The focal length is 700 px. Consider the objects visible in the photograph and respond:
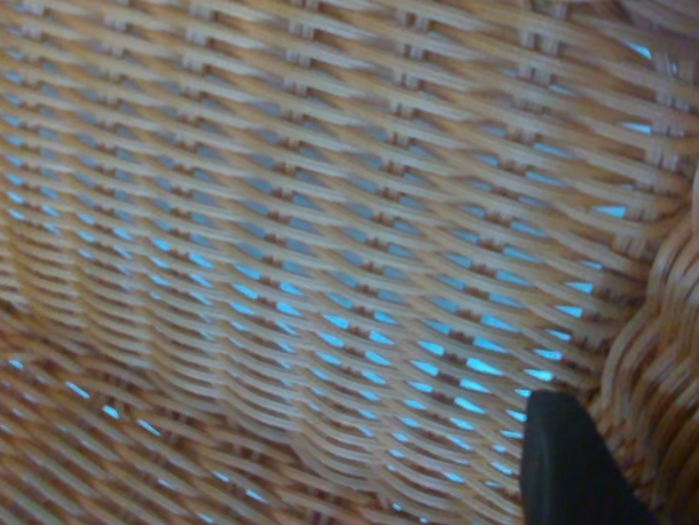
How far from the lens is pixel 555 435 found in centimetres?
10.6

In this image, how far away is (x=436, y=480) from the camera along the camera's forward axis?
154 mm

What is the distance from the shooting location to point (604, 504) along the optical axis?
8.8 cm

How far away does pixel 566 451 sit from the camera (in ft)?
0.332

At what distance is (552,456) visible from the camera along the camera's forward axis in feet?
0.328

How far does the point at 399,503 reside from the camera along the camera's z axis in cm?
15.5

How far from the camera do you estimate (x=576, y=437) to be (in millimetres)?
105

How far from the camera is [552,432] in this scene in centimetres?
10.6
